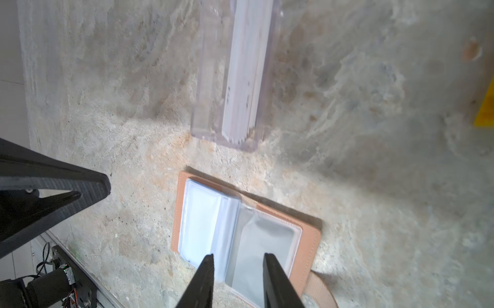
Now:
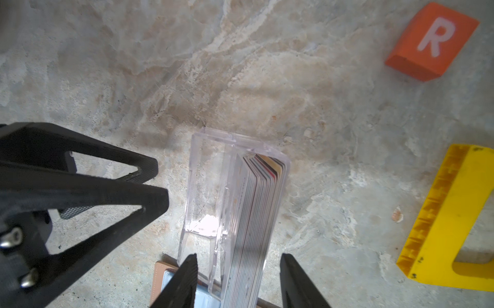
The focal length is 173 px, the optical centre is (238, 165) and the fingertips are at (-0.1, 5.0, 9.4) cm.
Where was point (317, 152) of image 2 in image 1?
[347, 1]
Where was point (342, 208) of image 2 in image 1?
[382, 64]
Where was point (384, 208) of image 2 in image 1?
[449, 45]
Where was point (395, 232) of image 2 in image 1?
[469, 77]
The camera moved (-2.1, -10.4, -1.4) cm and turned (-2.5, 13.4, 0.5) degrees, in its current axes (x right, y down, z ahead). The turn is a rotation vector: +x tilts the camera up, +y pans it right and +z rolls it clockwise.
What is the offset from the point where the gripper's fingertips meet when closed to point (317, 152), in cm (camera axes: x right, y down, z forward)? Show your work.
In image 1: (347, 1)
Lens distortion: small
Corrected for the turn = (347, 1) rotated by (2.5, -13.4, -0.5) degrees = (299, 5)
Shift in y = 5 − 152 = -147 px
Pixels from centre = 5 − 165 = -160 px
Depth = (focal length × move down − pixels from centre × move ahead) / shift = (173 × (-10.4) − (-160) × (-1.4)) / (-147) = (-1799.2 − 224) / (-147) = -2023.2 / (-147) = 13.8 cm
Right of the camera = (x − centre x) × depth / focal length = (317 − 238) × 13.8 / 173 = 6.3 cm
Down from the camera = (y − centre y) × depth / focal length = (152 − 165) × 13.8 / 173 = -1.0 cm
From the fingertips = (right, down, depth) − fingertips = (6.3, -1.0, 13.8) − (-0.1, 5.0, 9.4) = (6.4, -6.0, 4.4) cm
Is that point where the fingertips would close? no
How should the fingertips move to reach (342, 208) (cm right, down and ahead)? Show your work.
In image 1: (382, 64)
Lens distortion: small
Corrected for the turn = (382, 64) rotated by (2.5, -13.4, -0.5) degrees = (325, 68)
Shift in y = 68 − 208 = -140 px
Pixels from centre = 68 − 165 = -97 px
Depth = (focal length × move down − pixels from centre × move ahead) / shift = (173 × (-10.4) − (-97) × (-1.4)) / (-140) = (-1799.2 − 135.8) / (-140) = -1935 / (-140) = 13.8 cm
Right of the camera ≈ 8.3 cm
Down from the camera ≈ 3.2 cm
From the fingertips = (right, down, depth) − fingertips = (8.3, 3.2, 13.8) − (-0.1, 5.0, 9.4) = (8.4, -1.8, 4.4) cm
Is that point where the fingertips would close? no
